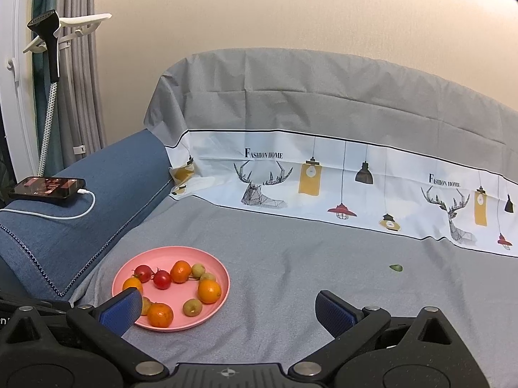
**Which lies at the greater depth: the orange located at (209, 291) or the small green scrap located at (395, 268)?**
the small green scrap

**How wide is the orange located at (209, 291) from the gripper's point of view? Use m.**
approx. 0.038 metres

